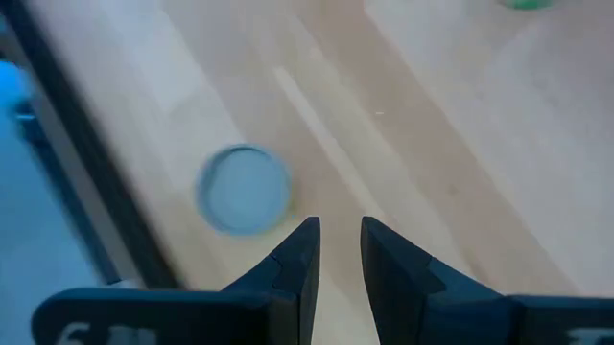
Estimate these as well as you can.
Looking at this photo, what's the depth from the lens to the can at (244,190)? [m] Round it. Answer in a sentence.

Looking through the camera, the can at (244,190) is about 0.22 meters away.

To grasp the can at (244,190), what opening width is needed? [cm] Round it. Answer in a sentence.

The can at (244,190) is roughly 7 centimeters across.

